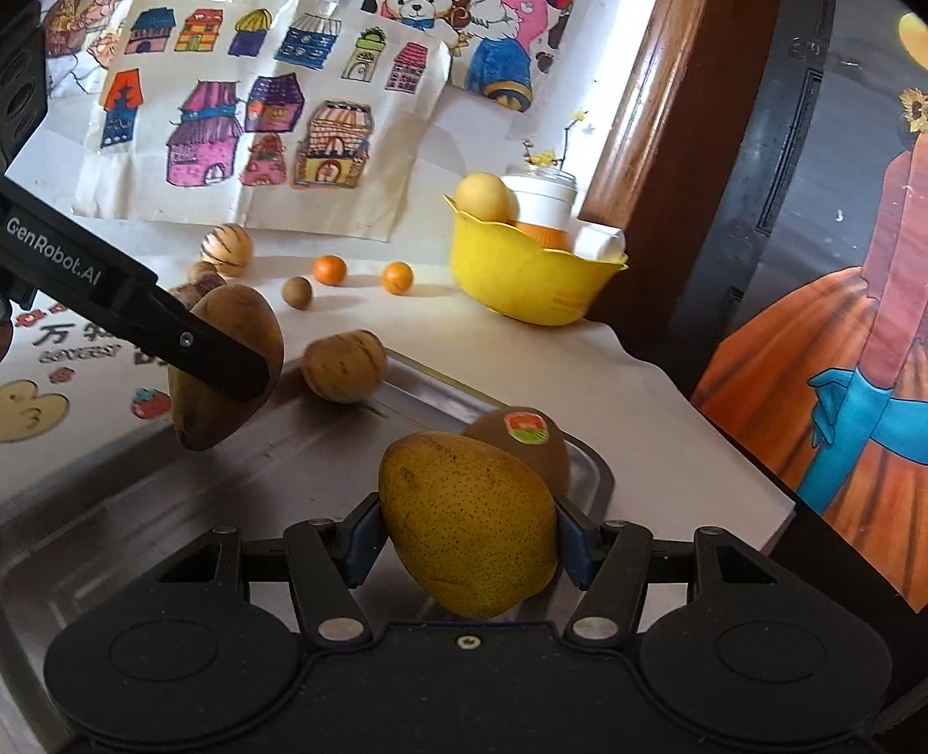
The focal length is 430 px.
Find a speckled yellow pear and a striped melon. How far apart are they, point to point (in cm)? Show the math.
Speckled yellow pear: at (469, 519), depth ≈ 11.0 cm
Striped melon: at (345, 366), depth ≈ 23.2 cm
Gap in the image plane ≈ 8.4 cm
Depth gap = 23.2 − 11.0 = 12.2 cm
Distance = √(gap in the image plane² + depth gap²) = √(8.4² + 12.2²) = 14.8 cm
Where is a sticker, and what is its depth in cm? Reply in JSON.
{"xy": [527, 428], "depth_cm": 19.4}
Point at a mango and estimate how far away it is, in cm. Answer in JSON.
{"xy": [242, 317], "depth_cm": 15.2}
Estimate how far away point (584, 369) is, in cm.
41.0
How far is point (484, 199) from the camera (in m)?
0.385
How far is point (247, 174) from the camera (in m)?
0.351
